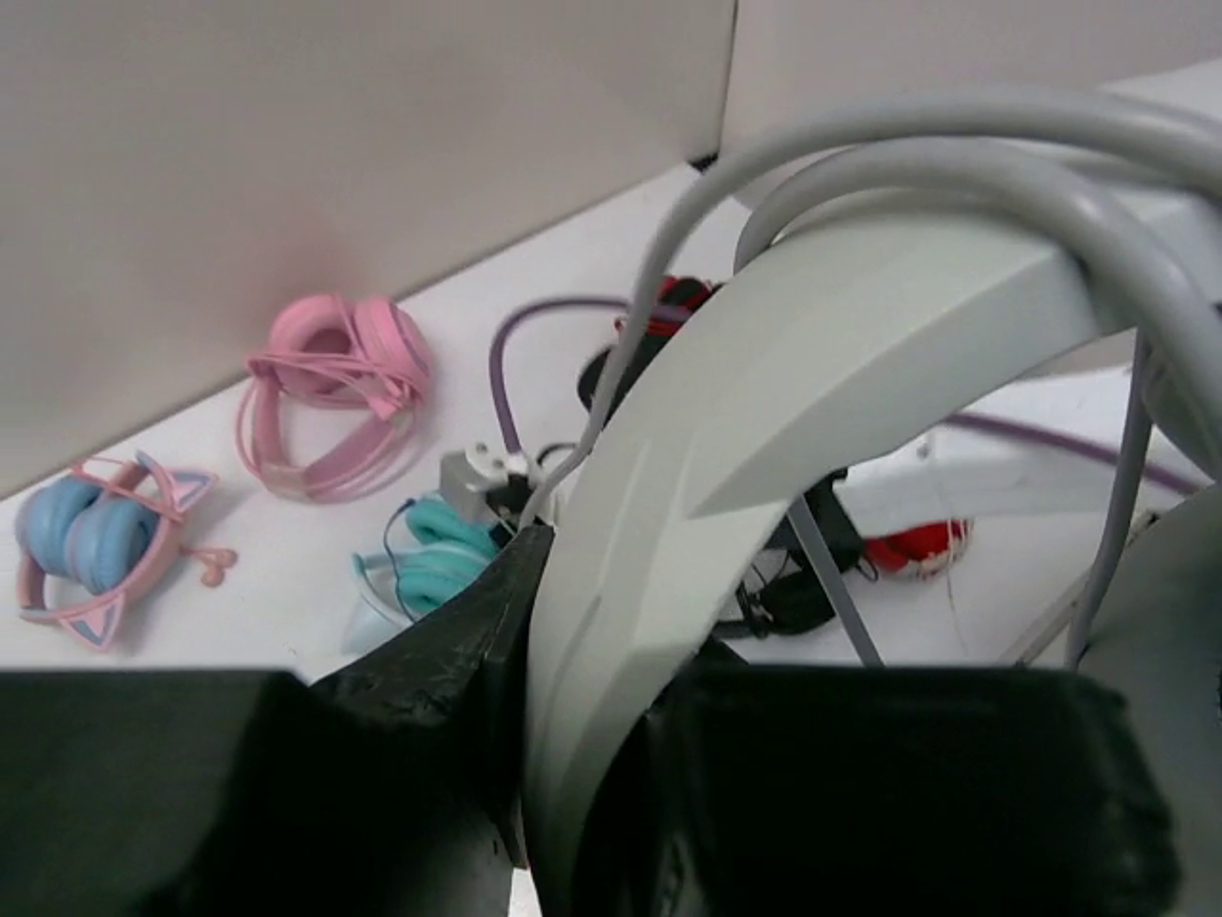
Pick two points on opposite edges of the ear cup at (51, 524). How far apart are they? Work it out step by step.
Physical span ~ 7.4 cm
Endpoints: (38, 561), (69, 477)
Span in the image = sqrt((69 - 38)**2 + (561 - 477)**2) = 90 px
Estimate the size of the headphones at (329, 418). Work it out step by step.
Physical span ~ 19.5 cm
Endpoints: (313, 498), (354, 304)
Span in the image = sqrt((354 - 313)**2 + (498 - 304)**2) = 198 px
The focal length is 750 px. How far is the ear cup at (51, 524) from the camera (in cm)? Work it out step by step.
Depth = focal length * physical span / span in the image = 750 * 7.4 / 90 = 61.7 cm
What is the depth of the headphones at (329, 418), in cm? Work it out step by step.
Depth = focal length * physical span / span in the image = 750 * 19.5 / 198 = 73.9 cm
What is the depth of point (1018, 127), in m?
0.068
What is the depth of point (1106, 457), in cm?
32.7
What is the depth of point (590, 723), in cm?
7.3
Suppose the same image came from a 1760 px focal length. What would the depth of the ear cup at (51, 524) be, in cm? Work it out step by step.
Depth = focal length * physical span / span in the image = 1760 * 7.4 / 90 = 144.7 cm
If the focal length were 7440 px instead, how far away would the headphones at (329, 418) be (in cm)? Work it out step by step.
Depth = focal length * physical span / span in the image = 7440 * 19.5 / 198 = 732.7 cm
